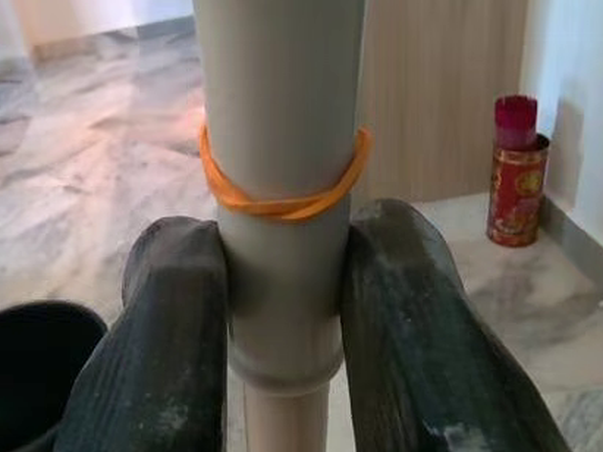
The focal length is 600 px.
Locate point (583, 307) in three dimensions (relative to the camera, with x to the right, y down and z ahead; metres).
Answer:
(0.507, 0.146, 1.152)

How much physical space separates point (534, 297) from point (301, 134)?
119.8cm

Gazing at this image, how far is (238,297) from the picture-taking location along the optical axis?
3.75 inches

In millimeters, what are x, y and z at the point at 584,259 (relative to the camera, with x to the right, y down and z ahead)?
(540, 62, 1217)

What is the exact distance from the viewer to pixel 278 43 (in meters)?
0.067

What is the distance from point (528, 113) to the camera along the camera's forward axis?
1168 millimetres

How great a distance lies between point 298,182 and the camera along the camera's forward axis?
0.078 m

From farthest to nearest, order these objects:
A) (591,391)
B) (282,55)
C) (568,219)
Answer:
(568,219), (591,391), (282,55)

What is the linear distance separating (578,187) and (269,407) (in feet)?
4.013

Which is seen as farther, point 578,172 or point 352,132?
point 578,172

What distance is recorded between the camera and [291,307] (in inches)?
3.70

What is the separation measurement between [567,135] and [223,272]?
4.117ft

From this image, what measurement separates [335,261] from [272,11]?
0.132 ft

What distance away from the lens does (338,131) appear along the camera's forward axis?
7.8 centimetres

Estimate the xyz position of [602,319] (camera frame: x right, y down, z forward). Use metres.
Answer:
(0.527, 0.163, 1.126)

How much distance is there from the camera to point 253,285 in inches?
3.59

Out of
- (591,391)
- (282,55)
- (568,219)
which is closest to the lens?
(282,55)

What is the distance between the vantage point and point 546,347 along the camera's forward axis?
1.080 meters

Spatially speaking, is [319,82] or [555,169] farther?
[555,169]

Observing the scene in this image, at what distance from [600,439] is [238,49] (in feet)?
3.414

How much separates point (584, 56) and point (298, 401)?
3.848ft

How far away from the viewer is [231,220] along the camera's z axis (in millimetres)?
85
